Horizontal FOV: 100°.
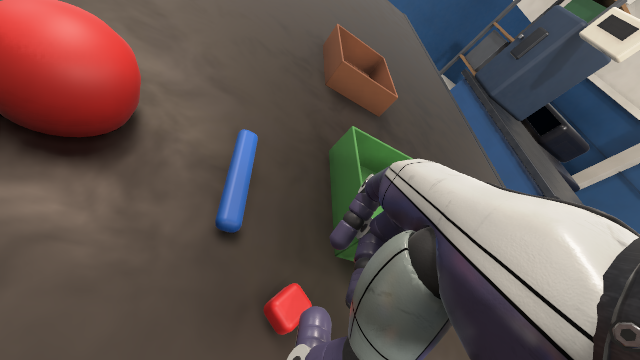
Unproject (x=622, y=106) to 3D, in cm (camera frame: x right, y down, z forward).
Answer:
(421.0, -102.3, 375.7)

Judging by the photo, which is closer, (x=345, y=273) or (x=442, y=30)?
(x=345, y=273)

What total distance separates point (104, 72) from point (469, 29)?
6537 mm

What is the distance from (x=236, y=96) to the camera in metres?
0.276

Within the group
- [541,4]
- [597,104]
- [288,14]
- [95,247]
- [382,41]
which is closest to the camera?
[95,247]

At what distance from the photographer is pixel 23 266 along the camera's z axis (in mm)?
125

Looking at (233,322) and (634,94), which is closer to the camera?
(233,322)

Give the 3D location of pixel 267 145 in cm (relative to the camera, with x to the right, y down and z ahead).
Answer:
(-5.1, -3.4, 26.2)

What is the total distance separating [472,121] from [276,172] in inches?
121.06

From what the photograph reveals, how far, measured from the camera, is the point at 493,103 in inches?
108.76

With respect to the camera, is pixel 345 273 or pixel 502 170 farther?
pixel 502 170

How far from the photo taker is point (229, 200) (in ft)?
0.625

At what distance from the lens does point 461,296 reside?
2.37 inches

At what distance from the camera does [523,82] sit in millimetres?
2679

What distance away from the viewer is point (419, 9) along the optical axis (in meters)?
4.929

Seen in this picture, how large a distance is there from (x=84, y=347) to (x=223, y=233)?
0.086m

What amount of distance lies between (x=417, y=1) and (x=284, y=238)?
5.910 meters

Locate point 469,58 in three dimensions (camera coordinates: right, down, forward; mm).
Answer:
(2273, -1848, 4105)

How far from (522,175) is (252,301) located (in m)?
2.651

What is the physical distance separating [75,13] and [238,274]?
18.1 centimetres

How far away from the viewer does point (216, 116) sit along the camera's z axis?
9.66 inches

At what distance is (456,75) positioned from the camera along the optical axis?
5947 millimetres

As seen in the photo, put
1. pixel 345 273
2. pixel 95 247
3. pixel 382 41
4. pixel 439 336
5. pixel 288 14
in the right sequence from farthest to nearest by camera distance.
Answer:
pixel 382 41 → pixel 288 14 → pixel 345 273 → pixel 95 247 → pixel 439 336
